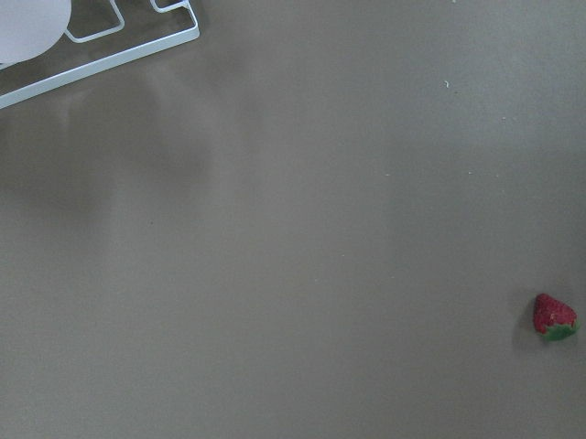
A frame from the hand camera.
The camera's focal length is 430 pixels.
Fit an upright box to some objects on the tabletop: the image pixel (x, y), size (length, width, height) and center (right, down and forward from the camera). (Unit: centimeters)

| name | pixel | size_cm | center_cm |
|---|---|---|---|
| red strawberry | [552, 317] | [3.0, 2.9, 2.9] | [20.7, 8.1, 34.2] |

